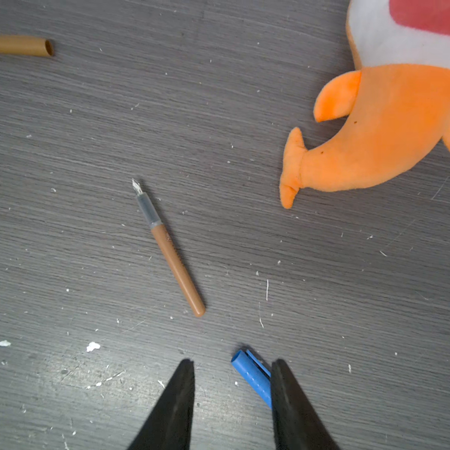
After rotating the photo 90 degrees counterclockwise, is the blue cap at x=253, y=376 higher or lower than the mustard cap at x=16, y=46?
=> higher
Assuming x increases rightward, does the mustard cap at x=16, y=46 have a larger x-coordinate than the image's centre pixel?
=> no
